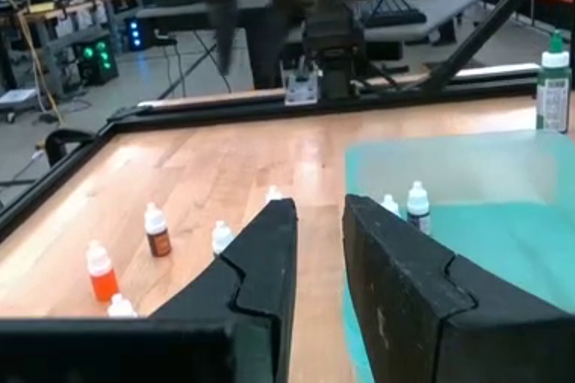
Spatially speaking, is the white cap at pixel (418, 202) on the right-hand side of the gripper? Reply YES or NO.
YES
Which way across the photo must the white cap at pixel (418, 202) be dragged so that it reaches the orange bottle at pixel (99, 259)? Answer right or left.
left
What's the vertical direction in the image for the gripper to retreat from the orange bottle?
up
